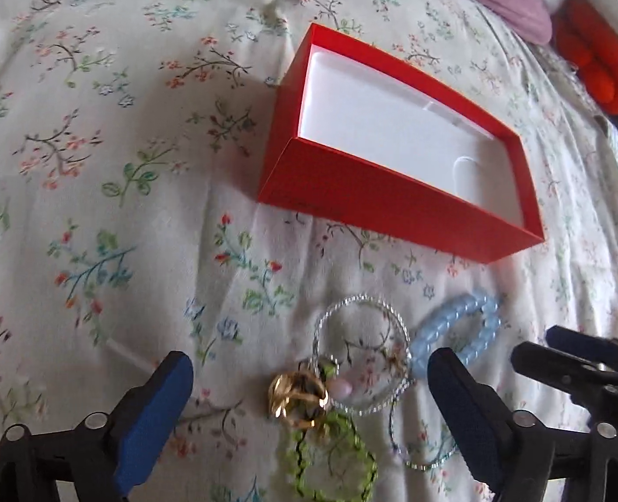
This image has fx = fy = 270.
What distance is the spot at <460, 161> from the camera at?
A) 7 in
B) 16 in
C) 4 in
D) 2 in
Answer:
A)
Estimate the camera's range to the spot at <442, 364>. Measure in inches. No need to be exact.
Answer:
4 in.
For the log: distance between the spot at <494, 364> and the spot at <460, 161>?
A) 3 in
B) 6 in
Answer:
B)
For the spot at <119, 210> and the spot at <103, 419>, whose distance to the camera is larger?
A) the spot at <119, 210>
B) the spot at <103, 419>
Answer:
A)
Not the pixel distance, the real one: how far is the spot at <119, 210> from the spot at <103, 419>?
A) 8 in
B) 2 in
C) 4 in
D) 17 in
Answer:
C)
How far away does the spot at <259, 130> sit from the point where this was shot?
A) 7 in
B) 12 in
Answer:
A)
